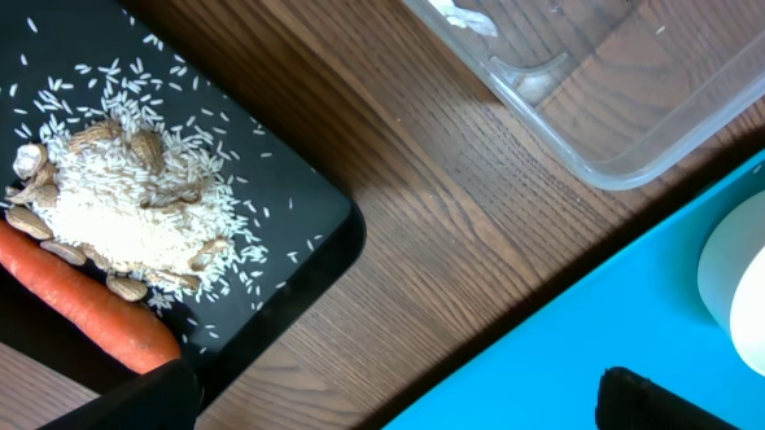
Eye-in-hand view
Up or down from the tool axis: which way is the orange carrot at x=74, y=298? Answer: Move the gripper down.
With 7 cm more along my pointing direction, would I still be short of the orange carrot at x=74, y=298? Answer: Yes.
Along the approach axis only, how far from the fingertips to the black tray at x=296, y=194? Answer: 15.0 cm from the fingertips.
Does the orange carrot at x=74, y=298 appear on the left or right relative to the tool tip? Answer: Left, that's it.
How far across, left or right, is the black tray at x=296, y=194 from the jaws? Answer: Best guess: 5.7 cm left.
